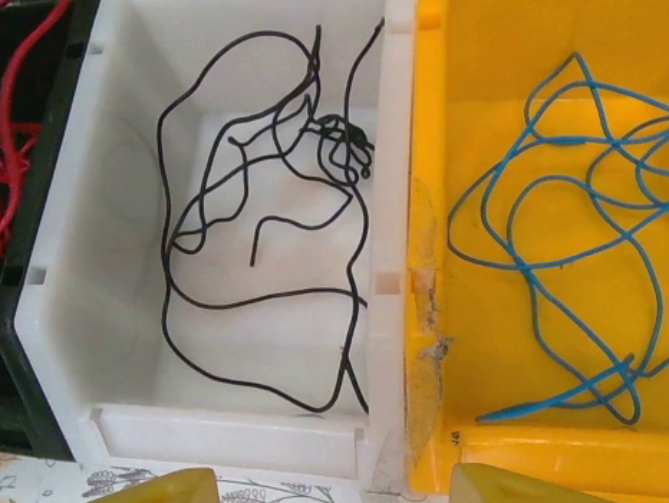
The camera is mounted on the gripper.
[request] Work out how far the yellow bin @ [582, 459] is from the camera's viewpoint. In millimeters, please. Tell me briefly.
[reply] Around 164 mm.
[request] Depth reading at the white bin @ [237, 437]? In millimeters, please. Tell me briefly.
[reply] About 184 mm.
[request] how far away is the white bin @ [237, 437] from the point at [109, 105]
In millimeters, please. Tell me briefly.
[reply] approx 128 mm
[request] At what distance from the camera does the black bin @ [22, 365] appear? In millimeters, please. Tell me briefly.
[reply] Looks like 179 mm.
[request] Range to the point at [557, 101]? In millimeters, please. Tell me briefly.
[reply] Around 248 mm.
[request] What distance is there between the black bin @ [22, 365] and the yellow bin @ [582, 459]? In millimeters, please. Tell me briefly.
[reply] 178 mm
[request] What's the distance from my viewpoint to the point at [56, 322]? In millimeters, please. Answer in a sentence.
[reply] I'd say 175 mm.
